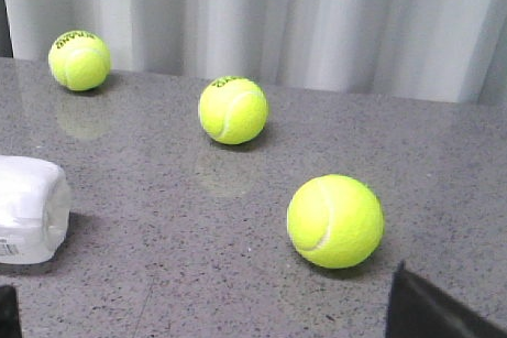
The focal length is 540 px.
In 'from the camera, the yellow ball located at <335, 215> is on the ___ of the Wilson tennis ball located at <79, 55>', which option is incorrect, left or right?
left
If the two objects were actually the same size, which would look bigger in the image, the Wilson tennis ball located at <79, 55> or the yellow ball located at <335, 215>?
the yellow ball
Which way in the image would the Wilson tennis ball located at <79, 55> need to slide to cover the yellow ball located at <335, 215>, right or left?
right
